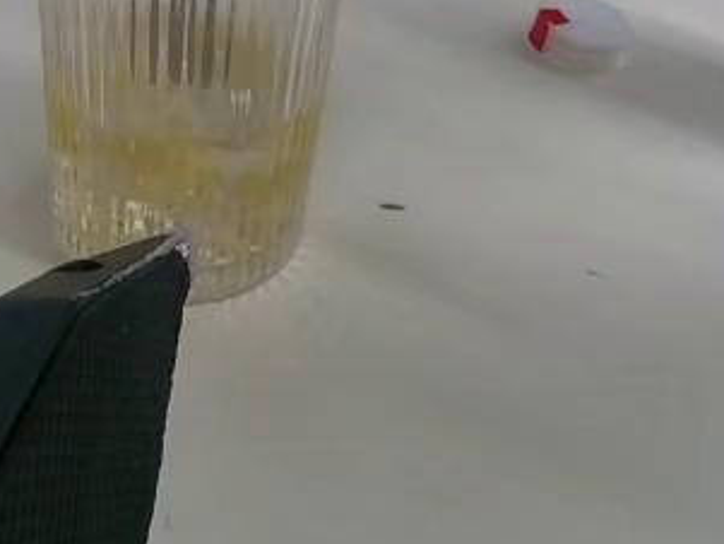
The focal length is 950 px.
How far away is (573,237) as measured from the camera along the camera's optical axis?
291 millimetres

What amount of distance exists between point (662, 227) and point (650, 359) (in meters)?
0.06

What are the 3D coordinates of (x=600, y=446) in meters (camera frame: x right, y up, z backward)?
(0.059, -0.043, -0.237)

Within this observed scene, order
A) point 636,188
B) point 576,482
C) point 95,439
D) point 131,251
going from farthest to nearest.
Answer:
1. point 636,188
2. point 576,482
3. point 131,251
4. point 95,439

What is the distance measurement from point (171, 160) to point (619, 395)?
0.13m

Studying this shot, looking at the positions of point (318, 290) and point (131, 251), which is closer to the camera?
point (131, 251)

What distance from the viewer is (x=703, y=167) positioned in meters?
0.33

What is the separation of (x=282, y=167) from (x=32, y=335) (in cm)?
16.4

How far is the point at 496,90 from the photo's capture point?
34.3cm

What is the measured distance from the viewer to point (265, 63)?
0.21 metres

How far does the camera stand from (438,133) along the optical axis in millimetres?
319

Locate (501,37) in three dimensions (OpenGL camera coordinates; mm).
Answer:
(55, 93, -368)

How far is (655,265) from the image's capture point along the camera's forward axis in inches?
11.27

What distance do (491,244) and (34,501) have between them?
0.23 meters

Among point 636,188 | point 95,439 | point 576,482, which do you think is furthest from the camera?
point 636,188

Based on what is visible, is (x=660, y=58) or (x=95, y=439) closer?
(x=95, y=439)

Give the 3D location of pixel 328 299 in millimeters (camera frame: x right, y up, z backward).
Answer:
(-9, -7, -261)

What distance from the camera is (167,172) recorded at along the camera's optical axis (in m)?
0.23

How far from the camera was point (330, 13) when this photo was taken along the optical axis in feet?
0.73

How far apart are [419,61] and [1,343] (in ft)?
0.95

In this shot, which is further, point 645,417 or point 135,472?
point 645,417

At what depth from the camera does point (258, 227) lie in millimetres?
244

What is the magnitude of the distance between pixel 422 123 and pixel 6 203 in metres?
0.13
